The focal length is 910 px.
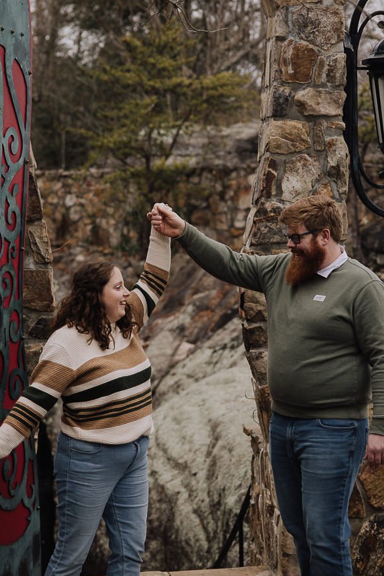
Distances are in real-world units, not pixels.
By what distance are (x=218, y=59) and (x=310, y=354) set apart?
12536 mm

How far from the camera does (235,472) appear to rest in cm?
697

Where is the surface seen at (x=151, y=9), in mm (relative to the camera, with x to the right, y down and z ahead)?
(-169, -1160, 3765)

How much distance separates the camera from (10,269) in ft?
12.9

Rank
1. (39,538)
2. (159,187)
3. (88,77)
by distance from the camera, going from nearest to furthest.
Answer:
(39,538) < (159,187) < (88,77)

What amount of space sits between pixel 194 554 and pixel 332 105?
377cm

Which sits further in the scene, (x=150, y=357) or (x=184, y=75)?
(x=184, y=75)

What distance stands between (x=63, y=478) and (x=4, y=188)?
4.12 feet

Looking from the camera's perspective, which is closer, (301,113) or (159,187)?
(301,113)

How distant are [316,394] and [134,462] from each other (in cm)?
74

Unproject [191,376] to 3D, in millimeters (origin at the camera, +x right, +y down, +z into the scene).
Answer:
(-7, 915, 9462)

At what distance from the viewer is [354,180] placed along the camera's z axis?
4.50m

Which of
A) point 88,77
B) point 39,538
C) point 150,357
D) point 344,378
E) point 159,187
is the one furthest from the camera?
point 88,77

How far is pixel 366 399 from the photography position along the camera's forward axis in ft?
11.4

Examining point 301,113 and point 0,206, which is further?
point 301,113

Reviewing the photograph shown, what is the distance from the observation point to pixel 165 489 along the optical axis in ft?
24.9

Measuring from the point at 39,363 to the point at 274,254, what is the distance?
4.93 ft

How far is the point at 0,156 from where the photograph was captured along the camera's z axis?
3.84m

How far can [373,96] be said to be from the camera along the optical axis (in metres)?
4.49

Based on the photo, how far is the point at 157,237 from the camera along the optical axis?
378 cm

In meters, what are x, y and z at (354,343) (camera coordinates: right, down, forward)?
(0.60, 0.21, 3.41)

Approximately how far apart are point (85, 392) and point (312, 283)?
0.95m

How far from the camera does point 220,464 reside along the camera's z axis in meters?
7.25
